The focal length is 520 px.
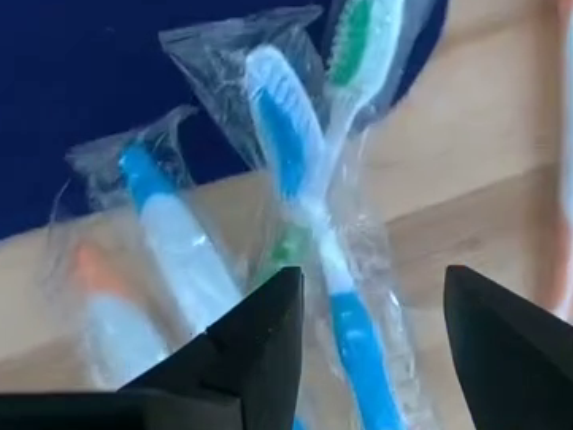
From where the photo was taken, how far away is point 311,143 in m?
0.120

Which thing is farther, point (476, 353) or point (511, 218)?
point (511, 218)

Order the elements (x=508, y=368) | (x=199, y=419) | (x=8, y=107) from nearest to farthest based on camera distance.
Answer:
(x=199, y=419), (x=508, y=368), (x=8, y=107)

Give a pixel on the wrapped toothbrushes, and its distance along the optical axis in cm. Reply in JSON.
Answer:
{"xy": [335, 268], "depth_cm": 12.9}

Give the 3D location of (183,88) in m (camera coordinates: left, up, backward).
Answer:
(0.025, 0.031, -0.124)

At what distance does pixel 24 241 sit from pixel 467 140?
0.390ft

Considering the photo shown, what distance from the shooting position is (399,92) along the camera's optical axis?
0.437 feet

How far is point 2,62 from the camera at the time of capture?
0.383ft

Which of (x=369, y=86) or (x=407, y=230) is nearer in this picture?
(x=369, y=86)

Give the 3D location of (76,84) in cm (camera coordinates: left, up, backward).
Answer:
(4.8, 3.0, -12.0)

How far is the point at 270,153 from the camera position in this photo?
0.121m

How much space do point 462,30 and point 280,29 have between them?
0.160ft

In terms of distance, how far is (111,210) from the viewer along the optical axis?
0.432 feet

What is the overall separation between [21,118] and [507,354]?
11.3cm

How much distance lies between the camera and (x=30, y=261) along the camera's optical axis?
133 mm

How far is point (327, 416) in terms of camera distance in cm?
16.3

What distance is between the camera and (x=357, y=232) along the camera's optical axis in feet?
0.475

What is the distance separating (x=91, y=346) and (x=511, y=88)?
0.445 ft
